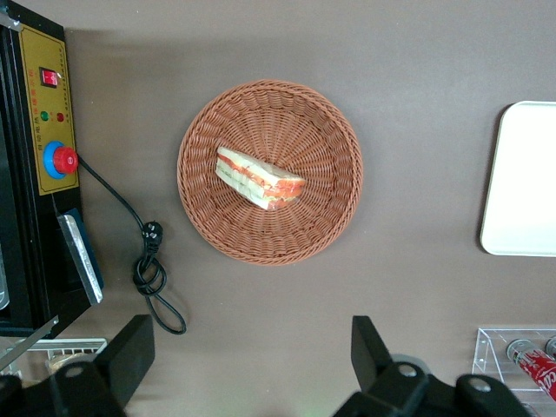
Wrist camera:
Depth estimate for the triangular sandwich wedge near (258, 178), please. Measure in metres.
0.472 metres.

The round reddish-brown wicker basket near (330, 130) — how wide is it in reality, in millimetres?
291 millimetres.

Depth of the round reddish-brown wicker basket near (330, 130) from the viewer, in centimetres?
53.5 centimetres.

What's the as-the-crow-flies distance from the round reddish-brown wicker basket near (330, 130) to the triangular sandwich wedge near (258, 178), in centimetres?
15.2 centimetres.

